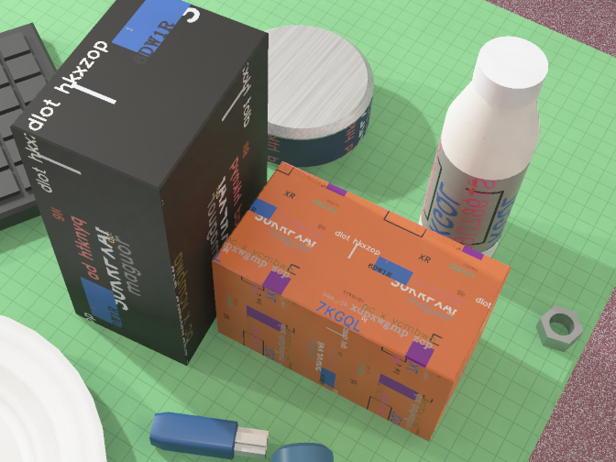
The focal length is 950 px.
larger camera distance the can at (315, 96) or the spot at (455, 330):
The can at (315, 96).
farther from lens, the box at (149, 164) or the plug at (206, 436):
The plug.
depth reading for the spot at (146, 192):
13.9 in.
estimated depth of the spot at (320, 344):
17.2 in.
the spot at (79, 426) depth estimate:
17.4 in.
farther from camera (the spot at (334, 309) vs the spot at (541, 117)):
The spot at (541, 117).
